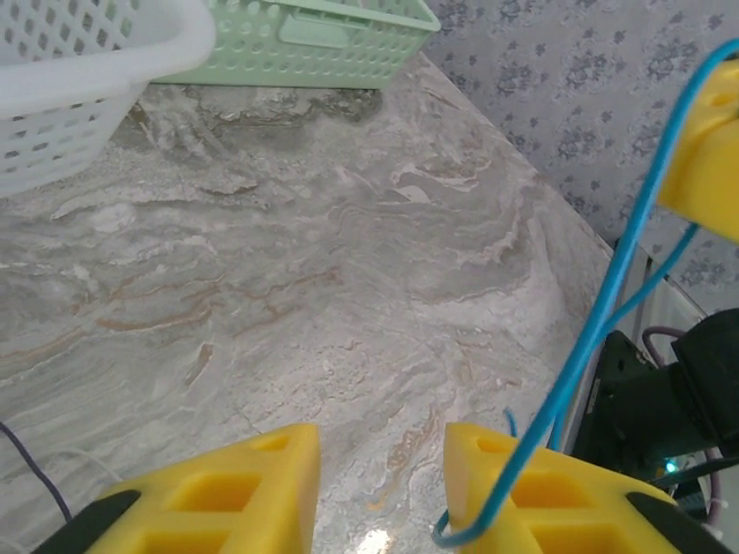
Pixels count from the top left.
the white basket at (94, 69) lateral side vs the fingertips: left
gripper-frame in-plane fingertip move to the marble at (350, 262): left by 2.1 cm, then down by 5.3 cm
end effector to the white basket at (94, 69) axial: 9.4 cm
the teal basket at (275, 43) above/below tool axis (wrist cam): up by 8.4 cm
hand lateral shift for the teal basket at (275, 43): left by 7.5 cm
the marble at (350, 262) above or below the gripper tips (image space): above
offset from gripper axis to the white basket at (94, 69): left by 9.6 cm, then up by 7.0 cm
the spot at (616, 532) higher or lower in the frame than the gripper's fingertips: lower
